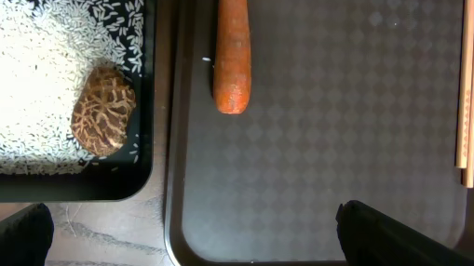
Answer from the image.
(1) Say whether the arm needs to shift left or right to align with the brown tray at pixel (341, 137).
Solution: Right
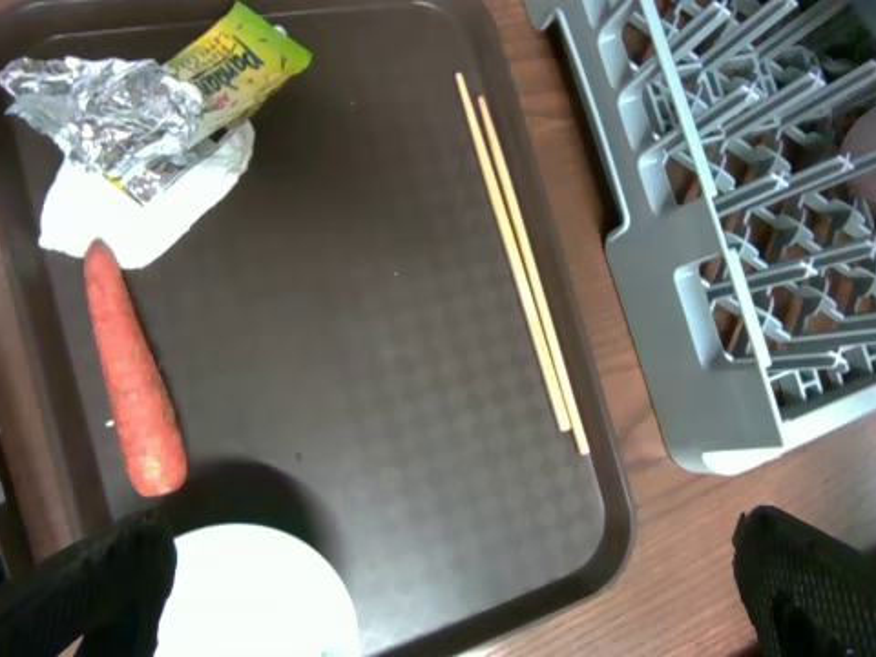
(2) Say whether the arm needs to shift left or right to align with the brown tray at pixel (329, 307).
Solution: Left
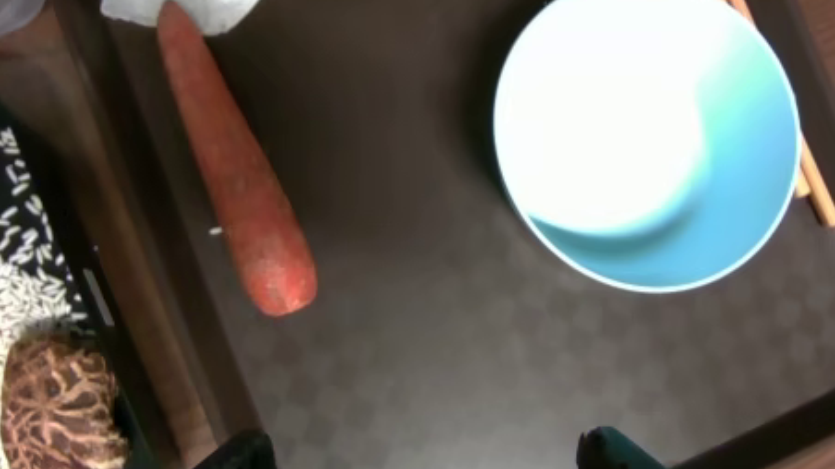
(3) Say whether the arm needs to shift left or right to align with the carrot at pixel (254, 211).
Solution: Left
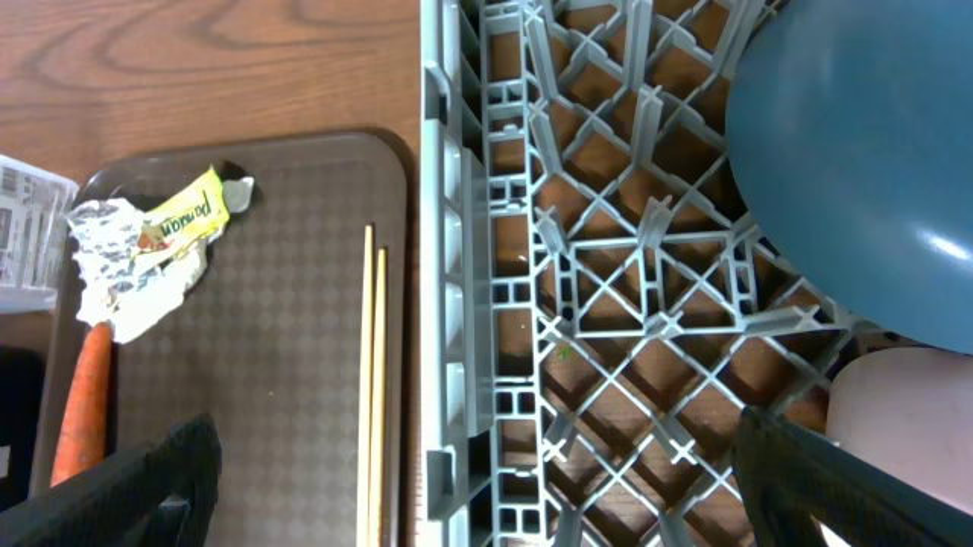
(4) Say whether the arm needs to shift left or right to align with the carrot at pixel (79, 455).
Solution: Left
